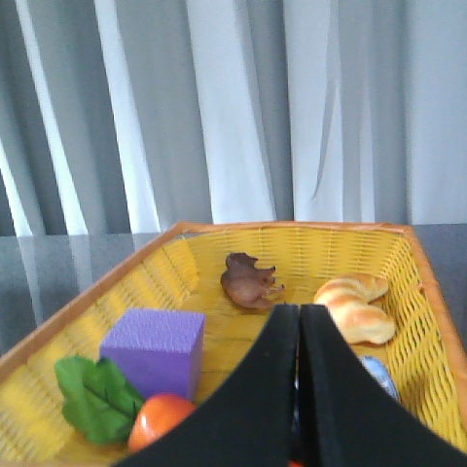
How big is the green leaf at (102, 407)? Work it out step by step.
Real size ≈ 5.0 cm
Edges: (95, 363), (109, 441)
Size in the image = √((109 - 95)² + (441 - 363)²) = 79 px
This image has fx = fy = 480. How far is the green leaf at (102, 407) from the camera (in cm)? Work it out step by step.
Depth = focal length × real size / size in the image = 480 × 5.0 / 79 = 30.4 cm
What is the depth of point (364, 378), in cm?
8.0
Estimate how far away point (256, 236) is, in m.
0.57
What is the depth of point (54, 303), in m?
0.56
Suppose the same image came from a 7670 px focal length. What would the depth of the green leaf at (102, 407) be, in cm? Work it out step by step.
Depth = focal length × real size / size in the image = 7670 × 5.0 / 79 = 485.4 cm
